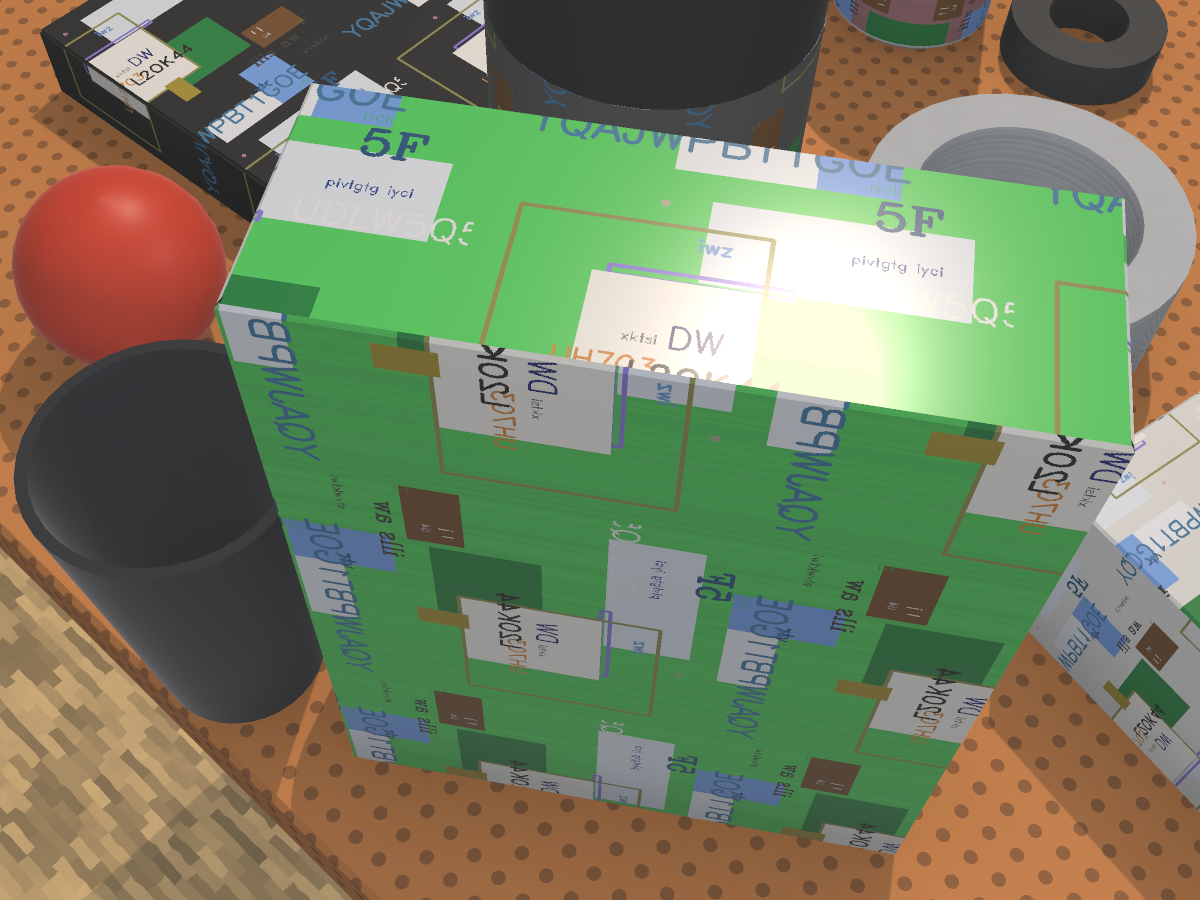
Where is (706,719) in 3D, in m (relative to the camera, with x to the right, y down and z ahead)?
(0.026, 0.065, 0.344)

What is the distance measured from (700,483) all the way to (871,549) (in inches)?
1.42

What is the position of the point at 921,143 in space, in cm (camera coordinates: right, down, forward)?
(11.0, -10.5, 48.7)

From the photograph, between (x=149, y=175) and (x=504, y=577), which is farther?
(x=149, y=175)

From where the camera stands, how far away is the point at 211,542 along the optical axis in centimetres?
41.9

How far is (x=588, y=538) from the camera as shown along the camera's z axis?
0.284 m

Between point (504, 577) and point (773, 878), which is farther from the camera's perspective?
point (773, 878)

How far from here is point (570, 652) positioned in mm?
327

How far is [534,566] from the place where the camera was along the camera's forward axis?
0.297 metres

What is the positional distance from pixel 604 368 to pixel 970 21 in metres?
0.406

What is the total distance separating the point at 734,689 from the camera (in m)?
0.328

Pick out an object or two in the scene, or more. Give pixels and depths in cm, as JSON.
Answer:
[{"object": "ball", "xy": [117, 262], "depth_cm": 43.5}, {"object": "cup", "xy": [168, 498], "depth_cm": 39.8}]

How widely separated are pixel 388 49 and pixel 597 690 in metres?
0.296

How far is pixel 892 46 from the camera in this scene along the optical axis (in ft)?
1.927

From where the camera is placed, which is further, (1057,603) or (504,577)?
(1057,603)

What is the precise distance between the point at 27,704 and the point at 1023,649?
3.910 feet

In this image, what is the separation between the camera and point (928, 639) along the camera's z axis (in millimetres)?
293

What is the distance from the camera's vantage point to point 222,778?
1.350 meters
